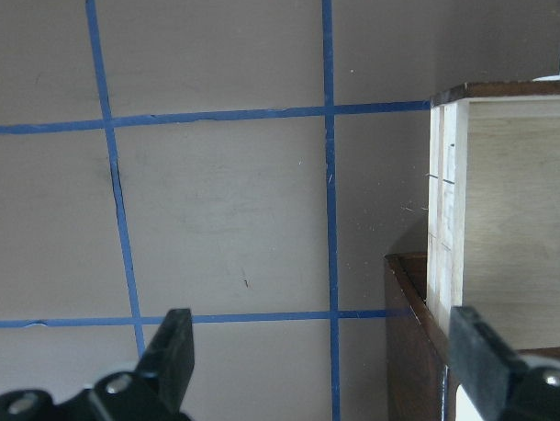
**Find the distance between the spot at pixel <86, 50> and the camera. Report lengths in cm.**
45.0cm

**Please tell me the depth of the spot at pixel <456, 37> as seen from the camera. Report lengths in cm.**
42.6cm

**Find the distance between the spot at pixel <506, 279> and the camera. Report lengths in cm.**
35.5cm

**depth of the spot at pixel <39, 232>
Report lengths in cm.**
50.4cm

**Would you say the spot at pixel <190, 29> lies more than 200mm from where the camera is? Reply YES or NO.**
YES

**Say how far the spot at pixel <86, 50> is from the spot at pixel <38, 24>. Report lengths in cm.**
5.5cm

